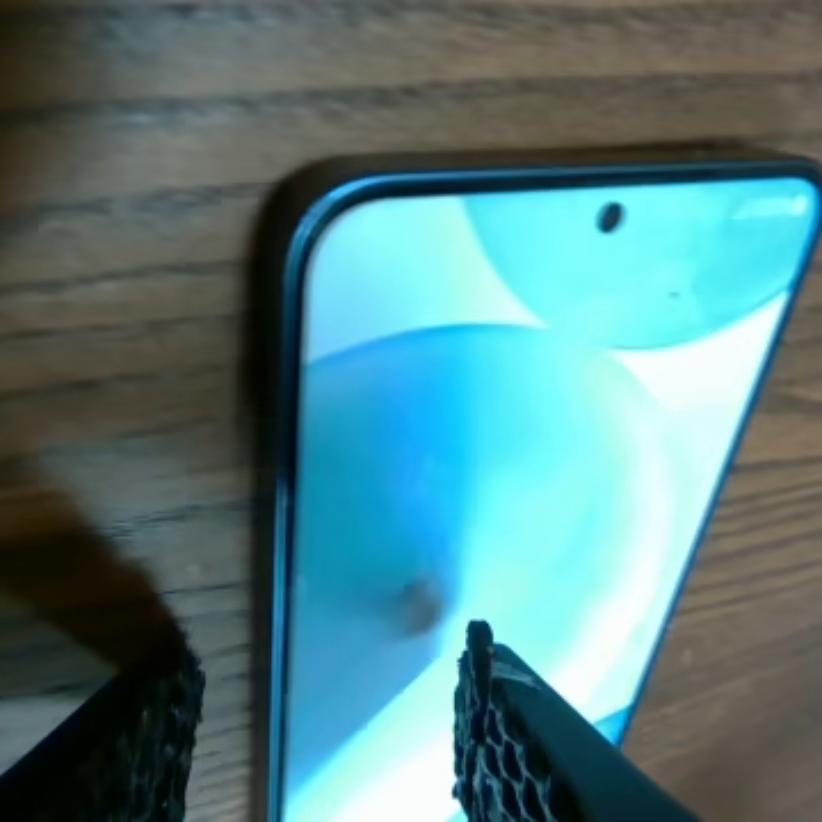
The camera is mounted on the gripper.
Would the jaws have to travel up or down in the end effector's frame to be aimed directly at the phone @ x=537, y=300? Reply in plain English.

For pointing at the phone @ x=537, y=300, the required vertical shift in gripper coordinates is up.

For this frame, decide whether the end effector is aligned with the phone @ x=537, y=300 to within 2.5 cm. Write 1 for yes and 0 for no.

0

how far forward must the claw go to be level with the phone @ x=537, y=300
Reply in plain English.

The gripper's remaining advance to be level with the phone @ x=537, y=300 is 0.9 cm.

